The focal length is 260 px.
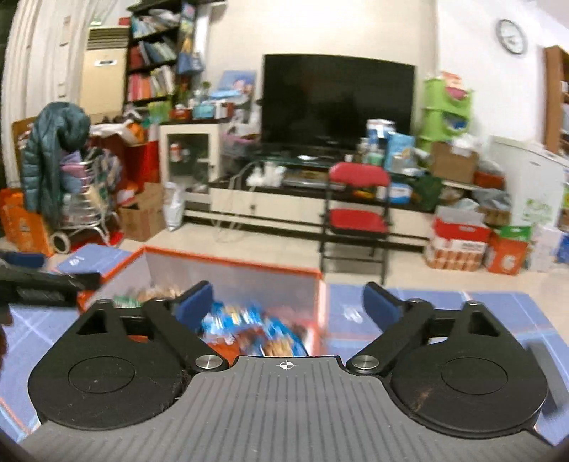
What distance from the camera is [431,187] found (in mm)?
1293

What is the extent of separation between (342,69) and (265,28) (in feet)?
2.799

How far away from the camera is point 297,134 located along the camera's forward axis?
1.696 meters

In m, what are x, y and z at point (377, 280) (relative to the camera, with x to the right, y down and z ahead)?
(0.423, 0.276, 1.234)

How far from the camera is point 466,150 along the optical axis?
132.7cm

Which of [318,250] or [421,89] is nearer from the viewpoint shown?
[318,250]

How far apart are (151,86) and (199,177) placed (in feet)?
3.185

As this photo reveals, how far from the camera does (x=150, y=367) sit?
2.01 inches

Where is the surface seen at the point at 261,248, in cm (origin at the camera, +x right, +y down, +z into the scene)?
(-16.0, 13.6, 145.6)

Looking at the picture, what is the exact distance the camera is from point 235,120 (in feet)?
5.575

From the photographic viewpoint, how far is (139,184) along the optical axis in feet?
5.436

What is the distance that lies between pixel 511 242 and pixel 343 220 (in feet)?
3.550

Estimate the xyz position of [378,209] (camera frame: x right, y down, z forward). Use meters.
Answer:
(0.490, -0.084, 1.428)

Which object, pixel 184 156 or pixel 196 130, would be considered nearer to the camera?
pixel 196 130

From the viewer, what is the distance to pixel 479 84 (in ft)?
4.849

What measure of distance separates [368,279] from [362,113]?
40.38 inches

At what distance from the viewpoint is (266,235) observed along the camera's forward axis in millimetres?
1607

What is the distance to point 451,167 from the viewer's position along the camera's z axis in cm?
138.6

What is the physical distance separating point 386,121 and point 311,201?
27.85 inches

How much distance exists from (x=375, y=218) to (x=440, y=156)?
2.046 ft
